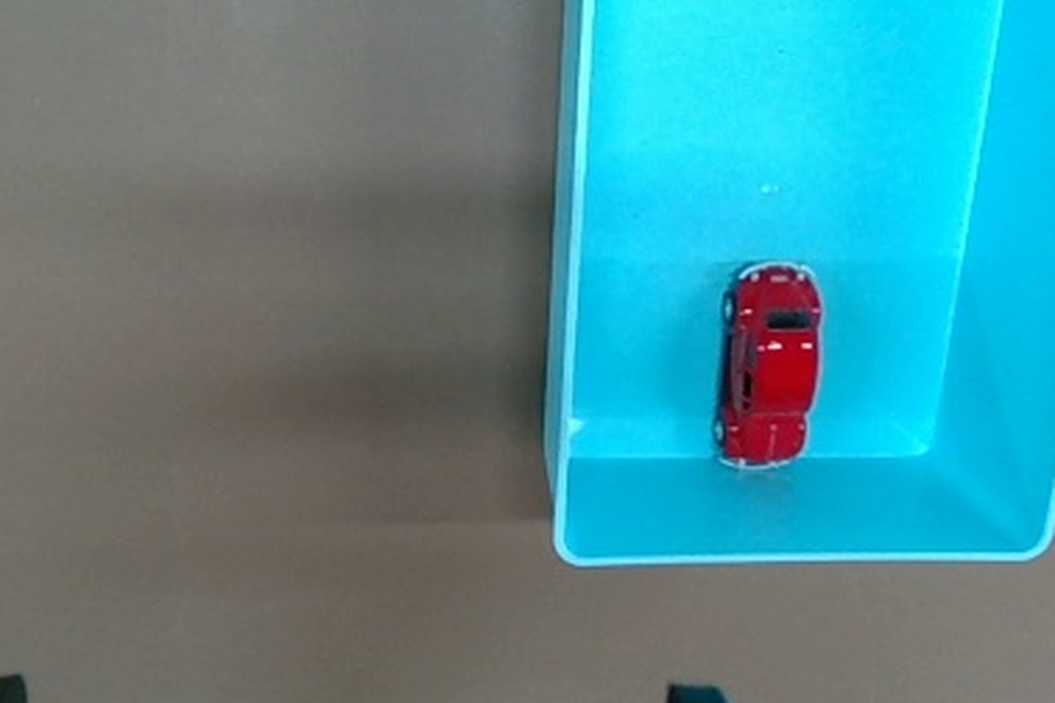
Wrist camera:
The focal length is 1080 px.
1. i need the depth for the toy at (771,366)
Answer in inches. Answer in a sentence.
Relative to the camera, the toy at (771,366) sits at a depth of 21.6 in.
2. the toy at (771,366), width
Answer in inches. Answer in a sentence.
Side to side, the width of the toy at (771,366) is about 1.8 in.
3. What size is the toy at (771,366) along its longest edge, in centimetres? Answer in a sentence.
In the real world, the longest dimension of the toy at (771,366) is about 10.5 cm.
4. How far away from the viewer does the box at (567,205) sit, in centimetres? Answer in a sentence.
The box at (567,205) has a depth from the camera of 48.6 cm.
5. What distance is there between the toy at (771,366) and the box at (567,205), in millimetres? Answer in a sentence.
The toy at (771,366) and the box at (567,205) sit about 149 mm from each other.
